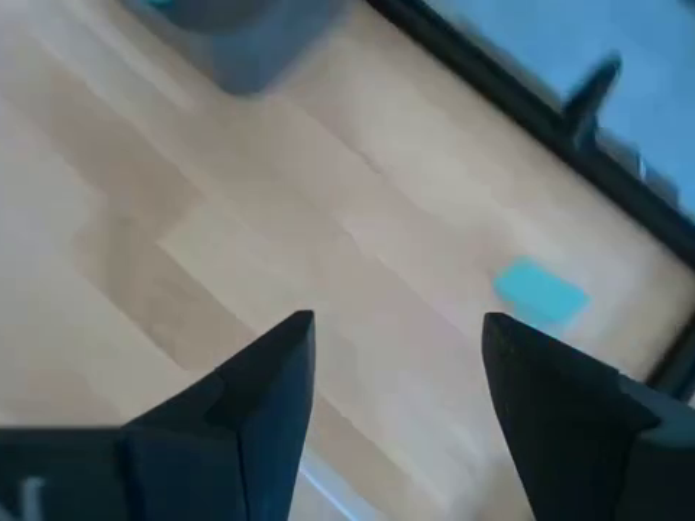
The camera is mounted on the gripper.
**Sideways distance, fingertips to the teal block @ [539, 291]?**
Right 123 millimeters

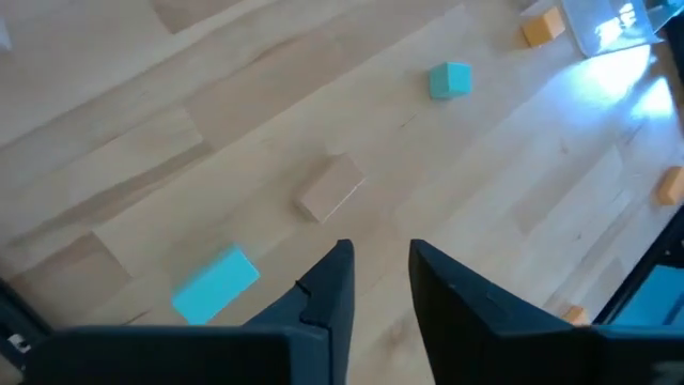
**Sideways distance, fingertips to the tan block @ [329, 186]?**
Left 25 millimeters

